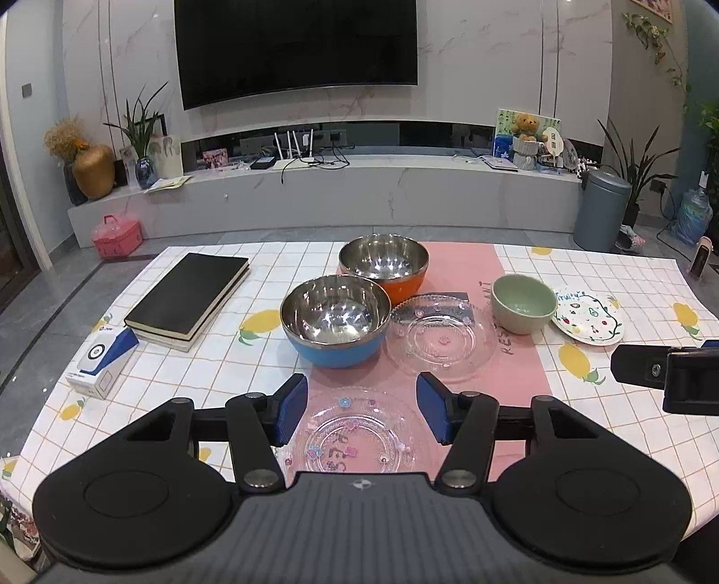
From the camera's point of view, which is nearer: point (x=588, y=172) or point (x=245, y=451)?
point (x=245, y=451)
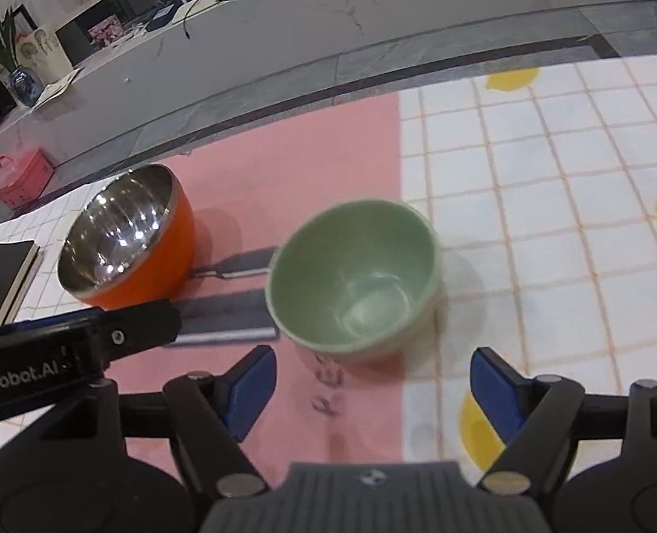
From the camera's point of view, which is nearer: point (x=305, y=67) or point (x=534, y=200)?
point (x=534, y=200)
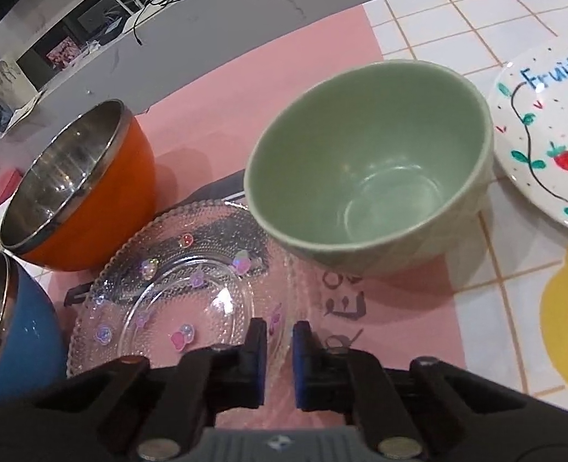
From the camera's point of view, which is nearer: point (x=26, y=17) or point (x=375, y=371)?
point (x=375, y=371)
